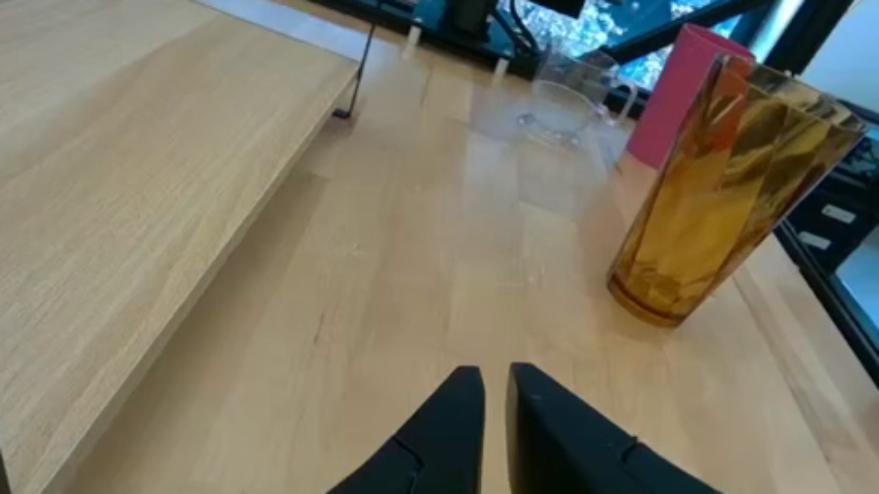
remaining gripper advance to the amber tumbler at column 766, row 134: 23 centimetres
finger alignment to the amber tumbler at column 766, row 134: 16 centimetres to the right; 2 centimetres up
